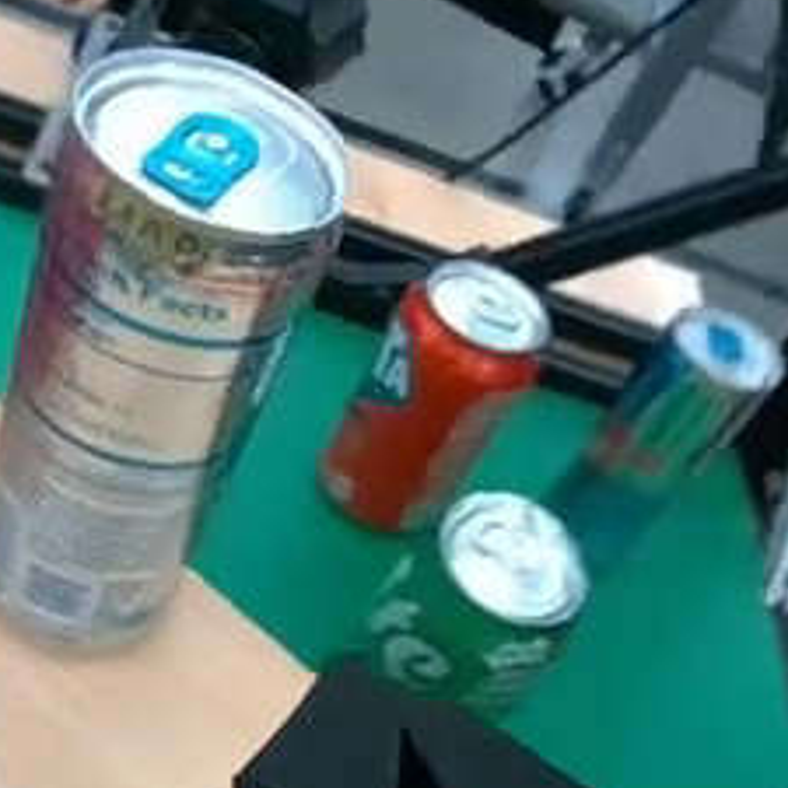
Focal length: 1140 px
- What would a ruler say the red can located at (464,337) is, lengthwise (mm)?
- around 129 millimeters
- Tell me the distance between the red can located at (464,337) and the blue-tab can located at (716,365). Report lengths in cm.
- ~11.2 centimeters
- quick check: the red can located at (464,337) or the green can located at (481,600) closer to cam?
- The green can, by the look of it.
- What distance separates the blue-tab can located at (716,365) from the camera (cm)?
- About 48.0 centimeters.
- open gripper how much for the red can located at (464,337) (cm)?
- 5.8 centimeters wide.
